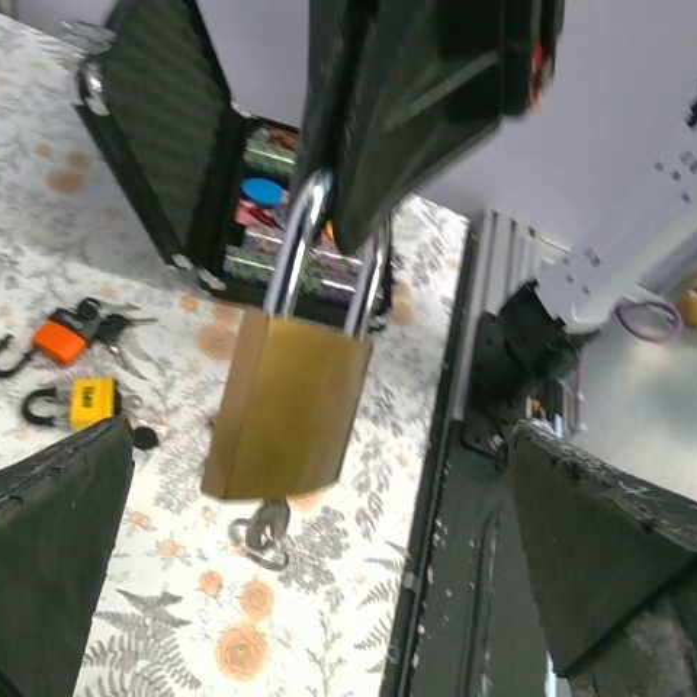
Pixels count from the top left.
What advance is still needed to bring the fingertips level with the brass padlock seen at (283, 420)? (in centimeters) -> 1.3
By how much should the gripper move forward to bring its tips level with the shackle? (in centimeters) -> 5.5
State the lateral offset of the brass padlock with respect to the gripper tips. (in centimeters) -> left by 0.9
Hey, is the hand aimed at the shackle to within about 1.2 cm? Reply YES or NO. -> NO
